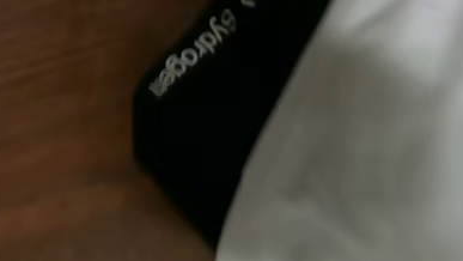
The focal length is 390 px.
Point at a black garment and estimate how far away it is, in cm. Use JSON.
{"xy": [208, 93], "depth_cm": 16.2}
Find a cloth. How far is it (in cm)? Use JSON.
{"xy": [455, 159], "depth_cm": 12.3}
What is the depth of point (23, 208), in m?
0.183
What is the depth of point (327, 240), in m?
0.159
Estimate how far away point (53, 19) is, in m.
0.198
